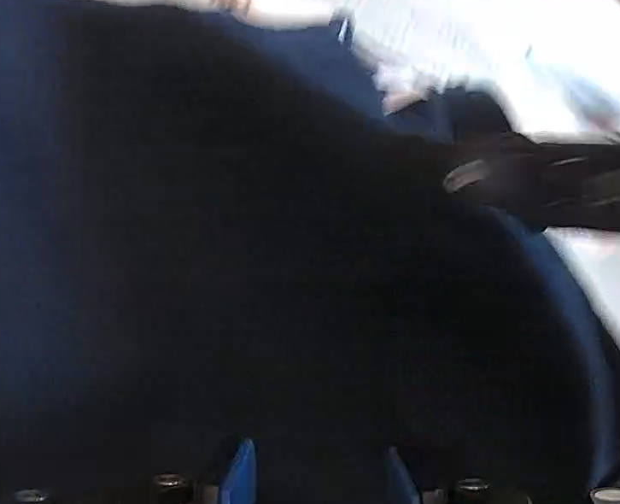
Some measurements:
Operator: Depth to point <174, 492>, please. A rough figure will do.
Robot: 99 mm.
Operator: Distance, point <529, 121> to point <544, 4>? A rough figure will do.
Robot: Roughly 371 mm in a straight line.
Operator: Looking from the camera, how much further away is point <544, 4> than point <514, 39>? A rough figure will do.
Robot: About 155 mm further away.
